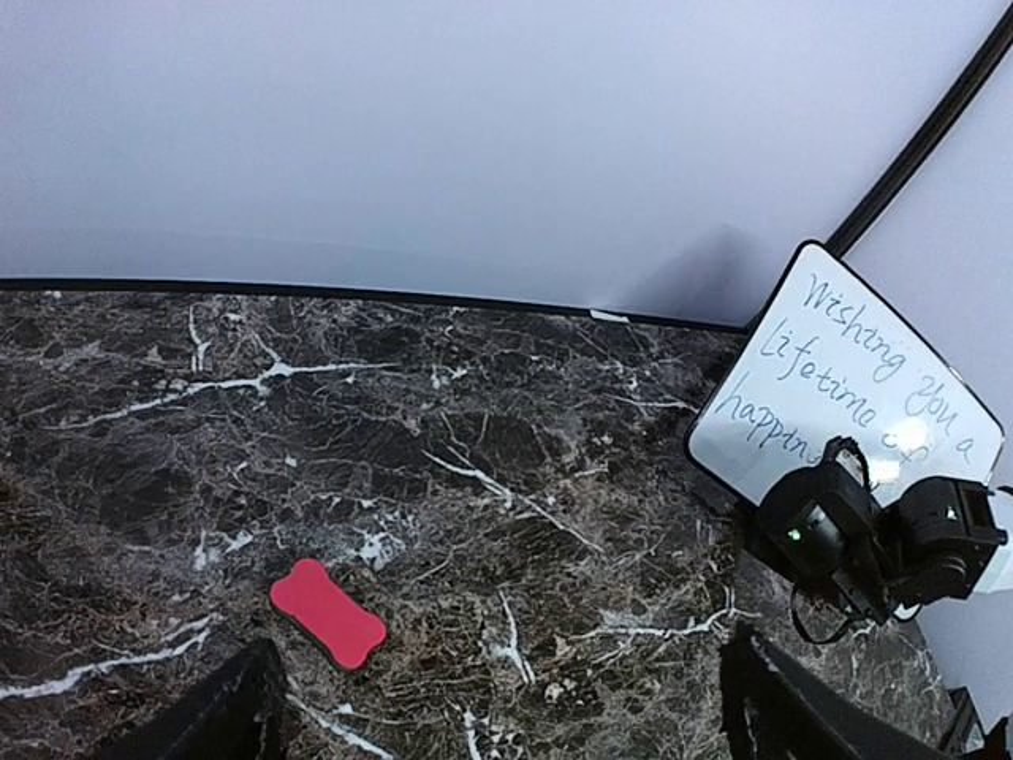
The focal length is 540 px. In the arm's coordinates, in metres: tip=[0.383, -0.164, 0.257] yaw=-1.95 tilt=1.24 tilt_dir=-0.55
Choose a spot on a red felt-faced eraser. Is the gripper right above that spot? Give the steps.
Red felt-faced eraser: pixel (350, 632)
Where the gripper would land: (319, 751)
Error right in the image: about 0.007 m
Error up in the image: about 0.073 m
Image right, in the arm's axes = (cos(yaw), sin(yaw)) = (cos(-1.95), sin(-1.95)) = (-0.370, -0.929)
Image up, in the arm's axes = (-sin(yaw), cos(yaw)) = (0.929, -0.370)
Move = error right * image right + error up * image up = 0.007 * (-0.370, -0.929) + 0.073 * (0.929, -0.370) = (0.065, -0.034) m
New position = tip + move = (0.383, -0.164) + (0.065, -0.034) = (0.448, -0.198) m
Distance to move = sqrt(0.065^2 + (-0.034)^2) = 0.073 m
Lined up (within 0.02 m)? 0.073 >= 0.02, so no
